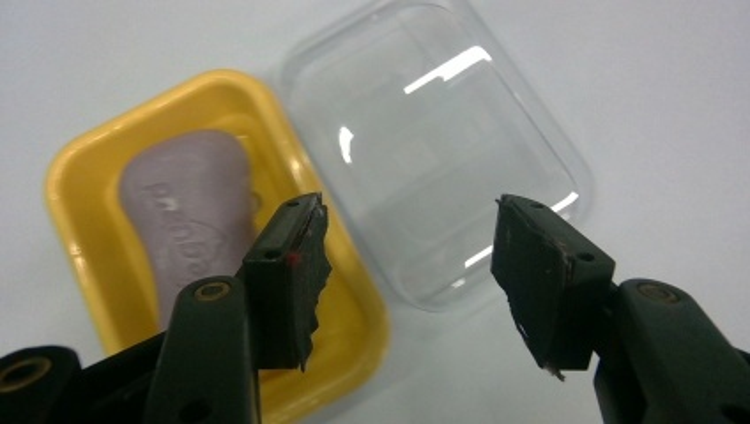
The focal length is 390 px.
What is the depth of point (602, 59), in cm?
17.7
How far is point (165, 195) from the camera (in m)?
0.130
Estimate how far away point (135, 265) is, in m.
0.156
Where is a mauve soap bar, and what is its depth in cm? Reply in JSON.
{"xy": [190, 212], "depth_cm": 13.0}
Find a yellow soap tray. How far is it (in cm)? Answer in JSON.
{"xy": [91, 177], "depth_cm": 15.1}
